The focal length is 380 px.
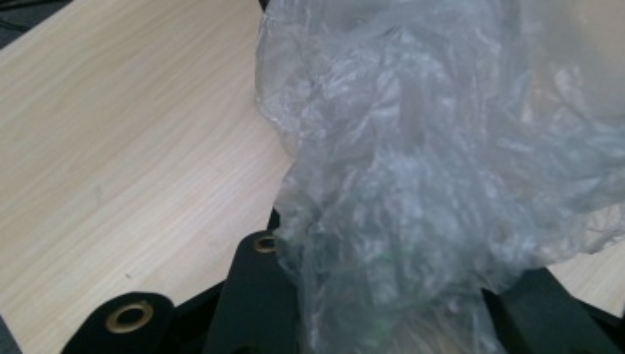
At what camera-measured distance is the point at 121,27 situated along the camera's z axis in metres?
0.41

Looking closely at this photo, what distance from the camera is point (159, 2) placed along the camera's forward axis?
1.364ft

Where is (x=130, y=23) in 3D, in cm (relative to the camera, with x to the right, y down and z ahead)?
(-19.5, -16.5, 40.9)

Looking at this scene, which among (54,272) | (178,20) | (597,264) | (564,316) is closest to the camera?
(564,316)

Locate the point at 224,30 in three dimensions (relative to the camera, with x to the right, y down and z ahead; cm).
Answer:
(-9.1, -15.2, 39.2)

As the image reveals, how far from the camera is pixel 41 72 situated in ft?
1.31

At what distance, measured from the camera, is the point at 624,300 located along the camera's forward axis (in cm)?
26.4

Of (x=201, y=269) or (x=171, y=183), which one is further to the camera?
(x=171, y=183)

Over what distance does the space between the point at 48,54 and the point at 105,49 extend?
63 millimetres

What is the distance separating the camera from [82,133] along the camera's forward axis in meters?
0.37

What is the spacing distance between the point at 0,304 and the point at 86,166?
0.412ft

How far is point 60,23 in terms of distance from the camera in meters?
0.42

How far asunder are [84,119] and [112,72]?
5.6cm

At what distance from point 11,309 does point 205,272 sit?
15.8 cm

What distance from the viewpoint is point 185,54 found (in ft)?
1.27

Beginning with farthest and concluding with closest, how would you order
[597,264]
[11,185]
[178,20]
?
[178,20]
[11,185]
[597,264]

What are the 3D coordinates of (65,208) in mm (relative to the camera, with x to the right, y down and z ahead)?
(-216, 27, 340)

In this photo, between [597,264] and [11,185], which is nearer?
[597,264]

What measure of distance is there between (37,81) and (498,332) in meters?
0.47

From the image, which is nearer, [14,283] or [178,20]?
[14,283]

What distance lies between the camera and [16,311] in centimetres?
31.2

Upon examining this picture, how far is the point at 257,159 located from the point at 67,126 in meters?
0.19

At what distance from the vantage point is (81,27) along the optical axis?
1.363 ft
